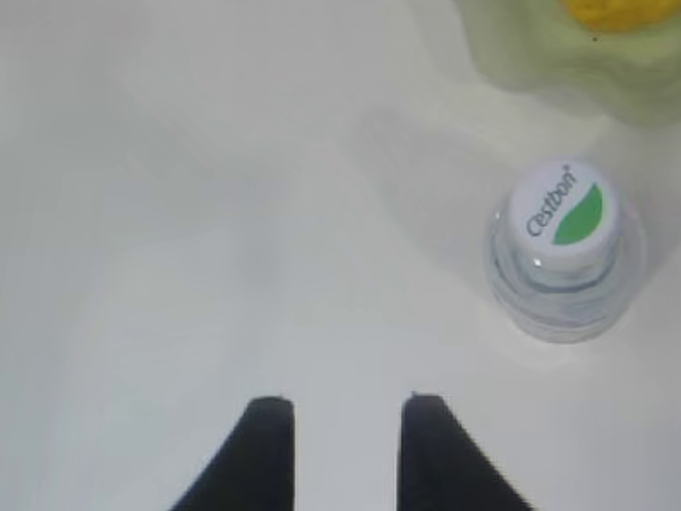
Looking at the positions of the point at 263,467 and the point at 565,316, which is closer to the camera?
the point at 263,467

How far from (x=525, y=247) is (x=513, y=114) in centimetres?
20.4

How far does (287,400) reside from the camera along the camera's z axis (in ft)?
1.480

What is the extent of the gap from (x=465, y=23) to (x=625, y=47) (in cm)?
9.0

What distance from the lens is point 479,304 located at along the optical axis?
433mm

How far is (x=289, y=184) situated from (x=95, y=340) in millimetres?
145

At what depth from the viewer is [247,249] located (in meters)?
0.472

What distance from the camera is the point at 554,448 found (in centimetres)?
41.1

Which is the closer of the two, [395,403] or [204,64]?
[395,403]

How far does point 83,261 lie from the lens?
0.499m

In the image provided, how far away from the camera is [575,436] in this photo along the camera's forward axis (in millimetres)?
410

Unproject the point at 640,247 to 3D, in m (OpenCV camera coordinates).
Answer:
(0.113, -0.003, 0.321)

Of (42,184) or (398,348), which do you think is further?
(42,184)

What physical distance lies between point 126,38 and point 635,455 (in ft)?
1.222

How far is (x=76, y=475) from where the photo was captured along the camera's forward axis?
477 millimetres

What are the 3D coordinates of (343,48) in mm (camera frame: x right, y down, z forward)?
(2, -118, 477)

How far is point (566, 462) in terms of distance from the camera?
0.409 meters
